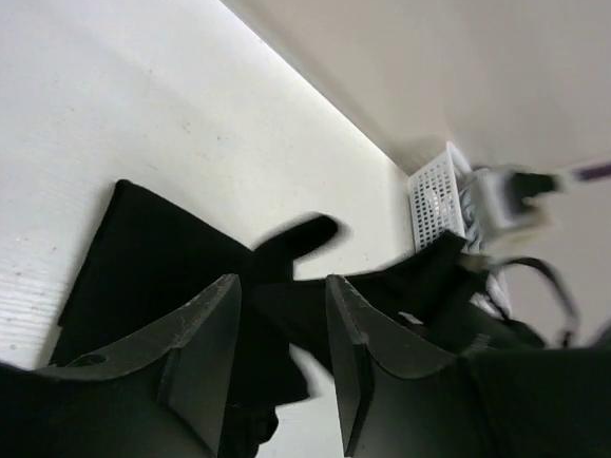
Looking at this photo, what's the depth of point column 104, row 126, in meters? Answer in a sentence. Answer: Looking through the camera, point column 104, row 126 is about 0.337 meters away.
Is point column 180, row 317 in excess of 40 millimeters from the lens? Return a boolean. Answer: true
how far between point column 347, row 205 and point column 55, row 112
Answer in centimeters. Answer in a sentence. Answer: Measured in 3D, the distance from point column 347, row 205 to point column 55, row 112 is 41.3 centimeters.
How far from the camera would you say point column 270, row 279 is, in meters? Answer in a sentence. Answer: Measured from the camera, point column 270, row 279 is 0.250 meters away.
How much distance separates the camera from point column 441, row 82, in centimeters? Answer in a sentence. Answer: Point column 441, row 82 appears at a camera distance of 67.3 centimeters.
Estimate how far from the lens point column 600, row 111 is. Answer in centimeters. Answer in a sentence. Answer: Along the camera's viewing axis, point column 600, row 111 is 72.3 centimeters out.
